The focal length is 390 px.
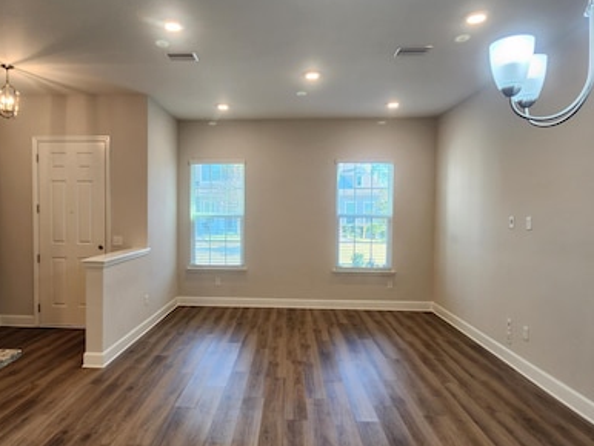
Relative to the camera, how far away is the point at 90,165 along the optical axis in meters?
4.48

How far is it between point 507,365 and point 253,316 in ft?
9.86

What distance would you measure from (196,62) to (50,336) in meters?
3.47

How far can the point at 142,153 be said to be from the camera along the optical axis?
4.48 metres

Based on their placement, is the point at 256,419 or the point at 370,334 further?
the point at 370,334

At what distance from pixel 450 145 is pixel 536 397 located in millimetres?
3247

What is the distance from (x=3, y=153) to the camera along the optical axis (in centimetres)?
446

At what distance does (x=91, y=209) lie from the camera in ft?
14.7

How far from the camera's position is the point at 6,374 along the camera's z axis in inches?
124

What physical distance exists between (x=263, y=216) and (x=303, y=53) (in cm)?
290

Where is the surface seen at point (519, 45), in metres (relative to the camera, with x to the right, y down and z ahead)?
(0.93, -0.75, 1.75)

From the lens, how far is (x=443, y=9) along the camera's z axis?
8.87ft

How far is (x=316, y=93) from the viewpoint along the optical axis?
4514 mm

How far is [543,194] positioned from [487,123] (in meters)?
1.26

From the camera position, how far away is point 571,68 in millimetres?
3221

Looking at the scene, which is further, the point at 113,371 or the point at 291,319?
the point at 291,319

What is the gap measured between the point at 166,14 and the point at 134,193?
94.7 inches

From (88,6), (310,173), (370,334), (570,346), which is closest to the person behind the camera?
(88,6)

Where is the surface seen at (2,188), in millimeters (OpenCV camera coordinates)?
(-3661, -427, 4476)

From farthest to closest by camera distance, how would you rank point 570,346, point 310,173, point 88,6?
point 310,173 > point 570,346 > point 88,6

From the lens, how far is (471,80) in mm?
4221

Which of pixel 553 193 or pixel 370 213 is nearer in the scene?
pixel 553 193

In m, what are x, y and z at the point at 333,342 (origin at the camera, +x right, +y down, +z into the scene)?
(0.37, 1.34, 4.41)
